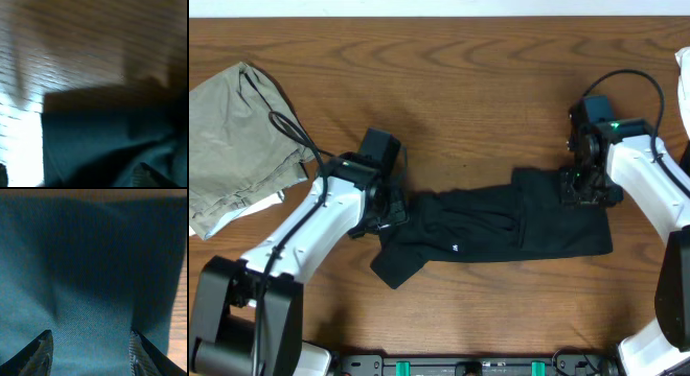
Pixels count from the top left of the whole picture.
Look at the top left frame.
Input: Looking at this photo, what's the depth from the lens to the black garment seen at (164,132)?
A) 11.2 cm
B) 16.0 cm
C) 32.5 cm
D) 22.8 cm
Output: A
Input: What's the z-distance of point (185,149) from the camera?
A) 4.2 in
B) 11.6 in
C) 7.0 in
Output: A
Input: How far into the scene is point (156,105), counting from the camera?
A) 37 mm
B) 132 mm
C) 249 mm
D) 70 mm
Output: B
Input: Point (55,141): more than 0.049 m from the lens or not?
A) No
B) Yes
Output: B
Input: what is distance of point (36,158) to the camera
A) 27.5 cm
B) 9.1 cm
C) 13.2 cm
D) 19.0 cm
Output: C
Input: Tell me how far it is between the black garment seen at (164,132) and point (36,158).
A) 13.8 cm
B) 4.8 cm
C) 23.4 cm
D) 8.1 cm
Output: D
